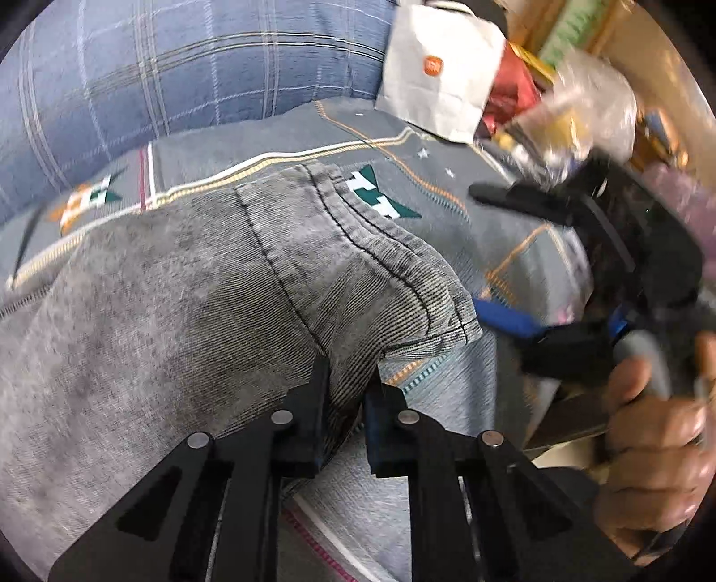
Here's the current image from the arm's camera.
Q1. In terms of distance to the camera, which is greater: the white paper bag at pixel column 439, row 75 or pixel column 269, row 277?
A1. the white paper bag at pixel column 439, row 75

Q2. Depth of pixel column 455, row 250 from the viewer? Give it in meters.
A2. about 0.239 meters

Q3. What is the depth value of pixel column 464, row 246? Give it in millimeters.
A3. about 245 millimeters

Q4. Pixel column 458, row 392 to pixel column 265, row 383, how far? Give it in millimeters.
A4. about 134 millimeters

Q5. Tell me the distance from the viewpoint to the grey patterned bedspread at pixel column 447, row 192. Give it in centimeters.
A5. about 28.9 centimeters

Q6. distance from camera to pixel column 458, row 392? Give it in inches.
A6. about 7.1 inches

